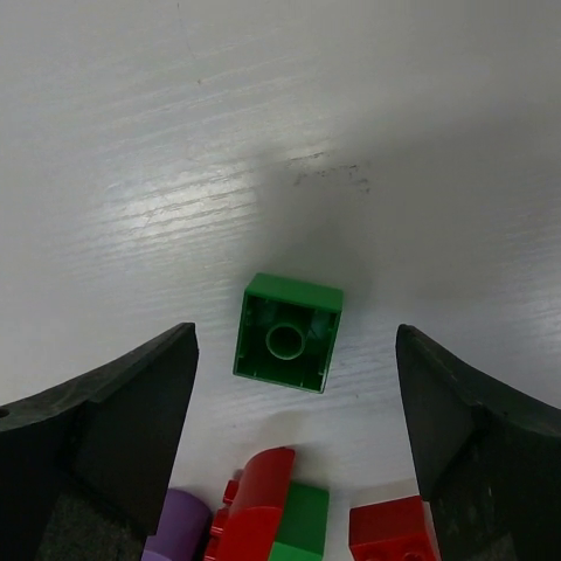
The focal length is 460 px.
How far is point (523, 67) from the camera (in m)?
0.138
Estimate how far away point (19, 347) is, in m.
0.186
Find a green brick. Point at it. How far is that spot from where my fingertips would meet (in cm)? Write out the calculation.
Where the fingertips would meet: at (294, 336), depth ≈ 14.9 cm
Green brick: at (291, 316), depth ≈ 15.0 cm
Forward = object depth − fingertip depth = 15.0 − 14.9 = 0.1 cm
Right of the fingertips ≈ -0.1 cm
Down from the fingertips ≈ -0.6 cm
Straight-line distance = √(forward² + right² + down²) = √(0.1² + (-0.1)² + (-0.6)²) = 0.6 cm
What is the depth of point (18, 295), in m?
0.178
